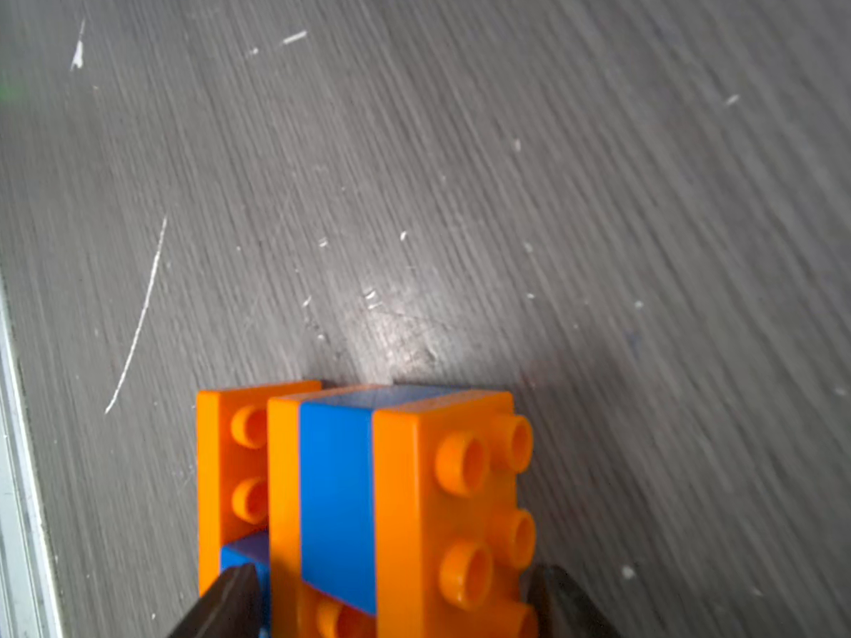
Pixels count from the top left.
side offset from the jaws to the orange brick located at 454,446: Right by 0.3 inches
fingertip line-up move for the orange-and-blue lego assembly located at 396,538: Left by 0.1 inches / up by 1.0 inches
Vertical direction from the gripper axis to the orange brick located at 454,446 in wrist view: Up
